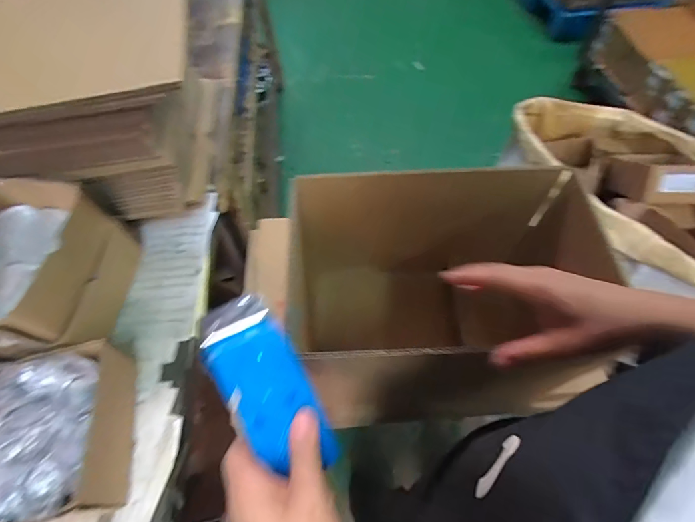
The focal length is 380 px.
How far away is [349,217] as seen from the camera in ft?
2.101

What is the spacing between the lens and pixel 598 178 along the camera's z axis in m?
1.036

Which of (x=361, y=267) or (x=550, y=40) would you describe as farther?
(x=550, y=40)

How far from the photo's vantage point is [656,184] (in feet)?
2.957

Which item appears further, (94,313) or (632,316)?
(94,313)

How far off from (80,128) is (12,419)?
377 mm

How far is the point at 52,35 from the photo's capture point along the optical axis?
2.584 feet

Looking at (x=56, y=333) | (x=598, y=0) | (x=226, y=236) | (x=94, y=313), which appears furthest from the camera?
(x=598, y=0)

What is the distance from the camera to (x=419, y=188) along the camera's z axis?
57.8 centimetres

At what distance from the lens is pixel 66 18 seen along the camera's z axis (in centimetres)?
76.7

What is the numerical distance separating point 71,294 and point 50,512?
0.247 meters

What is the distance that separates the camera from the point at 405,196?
596 mm

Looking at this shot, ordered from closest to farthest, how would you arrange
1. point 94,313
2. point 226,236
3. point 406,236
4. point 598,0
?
point 94,313, point 406,236, point 226,236, point 598,0

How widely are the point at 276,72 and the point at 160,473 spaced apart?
81.13 inches

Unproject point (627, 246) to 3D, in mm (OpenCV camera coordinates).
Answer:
(572, -29, 772)

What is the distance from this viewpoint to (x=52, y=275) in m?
0.466

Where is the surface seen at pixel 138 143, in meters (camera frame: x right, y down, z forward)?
(-0.307, -0.172, 0.555)

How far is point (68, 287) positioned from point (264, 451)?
0.393 metres

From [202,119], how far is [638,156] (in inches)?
44.04

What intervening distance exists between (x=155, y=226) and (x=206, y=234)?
0.096 metres

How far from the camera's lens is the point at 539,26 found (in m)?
2.172

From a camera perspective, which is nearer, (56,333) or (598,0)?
(56,333)

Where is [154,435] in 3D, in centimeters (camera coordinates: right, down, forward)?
(-25.3, 22.9, 49.7)
